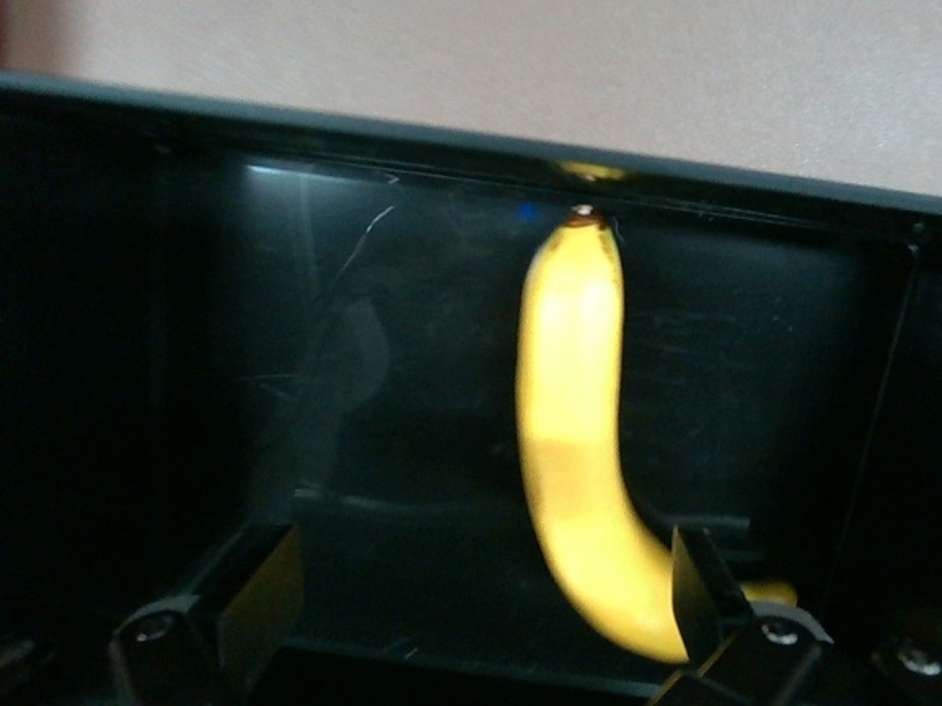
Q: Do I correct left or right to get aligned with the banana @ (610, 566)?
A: right
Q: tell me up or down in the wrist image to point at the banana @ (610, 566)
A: down
